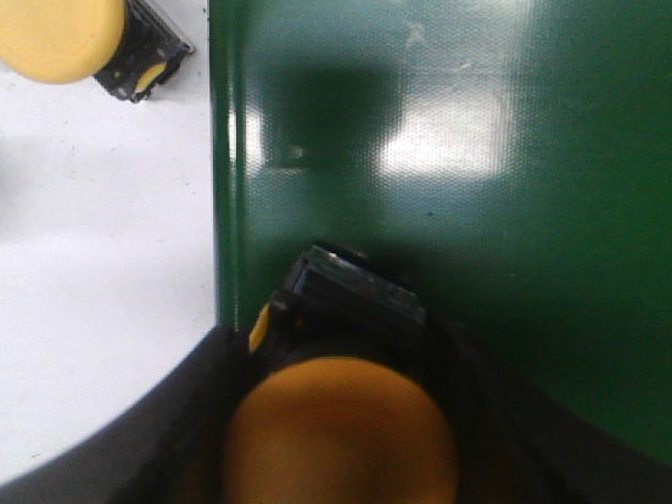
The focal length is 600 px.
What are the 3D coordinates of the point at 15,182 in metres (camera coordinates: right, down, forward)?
(-0.128, -0.028, 0.239)

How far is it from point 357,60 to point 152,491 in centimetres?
12.2

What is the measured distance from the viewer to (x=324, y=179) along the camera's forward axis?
0.548ft

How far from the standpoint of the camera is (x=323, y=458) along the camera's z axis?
0.314ft

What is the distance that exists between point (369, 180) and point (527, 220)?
46 millimetres

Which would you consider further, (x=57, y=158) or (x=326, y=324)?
(x=57, y=158)

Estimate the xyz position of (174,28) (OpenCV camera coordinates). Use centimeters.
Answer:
(-6.1, -8.4, 22.3)

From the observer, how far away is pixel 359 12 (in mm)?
157

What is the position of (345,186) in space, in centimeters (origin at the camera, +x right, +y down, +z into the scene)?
(0.3, -1.8, 16.7)

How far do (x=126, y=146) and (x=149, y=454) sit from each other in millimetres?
184

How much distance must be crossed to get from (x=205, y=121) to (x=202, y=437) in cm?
16.5

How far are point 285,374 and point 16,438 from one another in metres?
0.211

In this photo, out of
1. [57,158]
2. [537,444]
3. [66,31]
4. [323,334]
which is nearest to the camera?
[537,444]

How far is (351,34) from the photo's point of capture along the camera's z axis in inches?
6.24

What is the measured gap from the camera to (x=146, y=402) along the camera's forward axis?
0.298 ft

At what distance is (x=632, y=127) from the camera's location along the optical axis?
0.163m

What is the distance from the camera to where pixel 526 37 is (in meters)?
0.158

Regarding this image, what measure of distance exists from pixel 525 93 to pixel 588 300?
6.1 centimetres

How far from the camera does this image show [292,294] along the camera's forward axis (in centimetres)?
13.2

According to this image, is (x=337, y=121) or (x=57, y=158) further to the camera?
(x=57, y=158)

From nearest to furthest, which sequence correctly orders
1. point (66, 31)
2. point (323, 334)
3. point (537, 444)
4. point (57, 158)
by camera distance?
point (537, 444)
point (323, 334)
point (66, 31)
point (57, 158)

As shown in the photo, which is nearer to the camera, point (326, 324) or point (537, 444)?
point (537, 444)

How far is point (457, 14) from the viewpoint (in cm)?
15.7
